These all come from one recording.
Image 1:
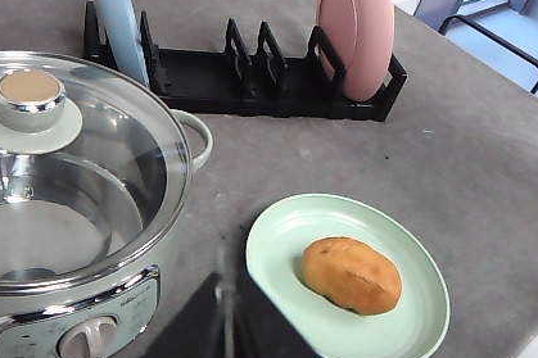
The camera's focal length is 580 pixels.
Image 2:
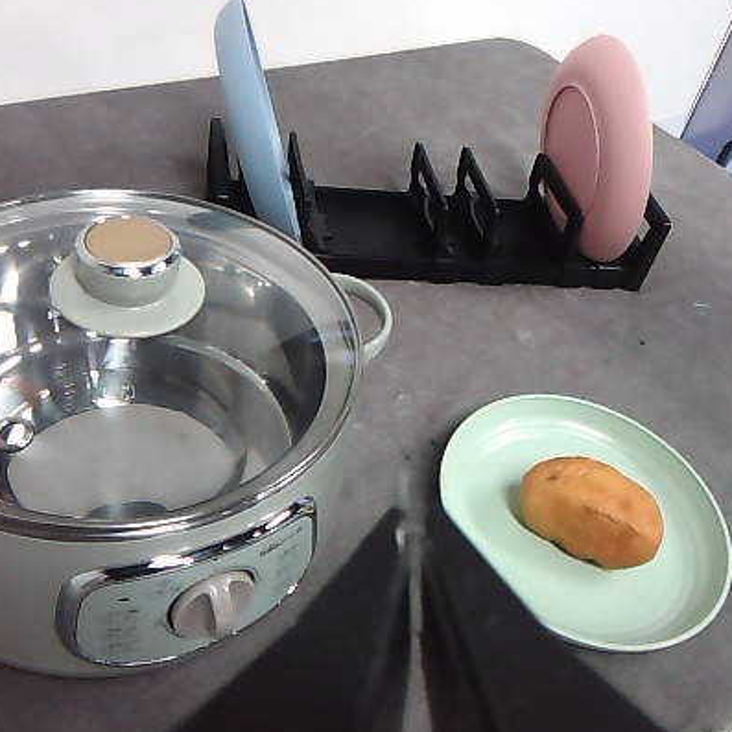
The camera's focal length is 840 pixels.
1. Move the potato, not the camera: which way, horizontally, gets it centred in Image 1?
left
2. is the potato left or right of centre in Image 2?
right
